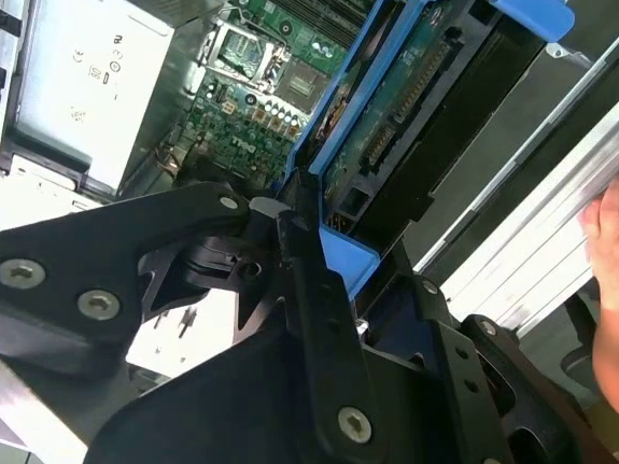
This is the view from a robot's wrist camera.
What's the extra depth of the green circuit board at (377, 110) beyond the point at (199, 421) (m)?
By about 0.065 metres.
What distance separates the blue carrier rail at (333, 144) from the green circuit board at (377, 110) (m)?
Around 0.026 metres.
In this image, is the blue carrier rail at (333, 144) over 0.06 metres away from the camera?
yes
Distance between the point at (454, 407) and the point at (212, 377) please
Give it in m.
They're about 0.044 metres apart.
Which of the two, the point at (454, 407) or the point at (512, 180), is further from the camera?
The point at (512, 180) sits farther back.
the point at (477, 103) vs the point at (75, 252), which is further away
The point at (477, 103) is deeper.
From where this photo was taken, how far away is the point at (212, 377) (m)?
Close to 0.068 metres.
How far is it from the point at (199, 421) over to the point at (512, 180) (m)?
Somewhere around 0.286 metres.
